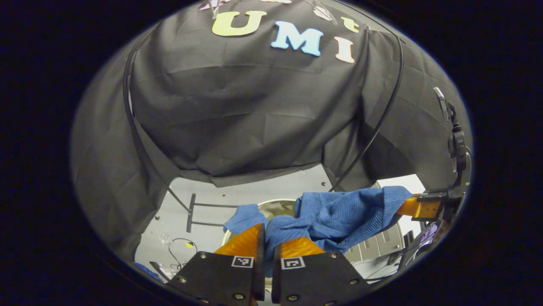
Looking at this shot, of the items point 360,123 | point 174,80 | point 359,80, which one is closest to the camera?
point 174,80

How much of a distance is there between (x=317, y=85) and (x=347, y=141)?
0.624 m

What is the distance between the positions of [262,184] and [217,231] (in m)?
0.572

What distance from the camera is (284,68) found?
1.942 feet

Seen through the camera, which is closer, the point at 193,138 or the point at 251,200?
the point at 193,138

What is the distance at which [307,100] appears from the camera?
2.482 feet

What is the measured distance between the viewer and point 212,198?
98.9 centimetres

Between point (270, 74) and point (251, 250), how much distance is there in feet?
2.575

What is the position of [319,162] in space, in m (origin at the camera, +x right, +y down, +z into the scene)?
(0.451, 0.071, 1.209)

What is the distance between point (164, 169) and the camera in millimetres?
901

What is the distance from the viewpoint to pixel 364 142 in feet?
3.065

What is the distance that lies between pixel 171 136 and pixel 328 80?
110.8 centimetres

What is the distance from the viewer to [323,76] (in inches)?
25.48

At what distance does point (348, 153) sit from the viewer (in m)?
1.085

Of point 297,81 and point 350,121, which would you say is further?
point 350,121

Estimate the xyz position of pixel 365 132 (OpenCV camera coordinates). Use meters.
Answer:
(0.762, -0.211, 0.886)

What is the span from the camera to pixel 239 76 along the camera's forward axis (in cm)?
59.1

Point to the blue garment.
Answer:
[339,215]
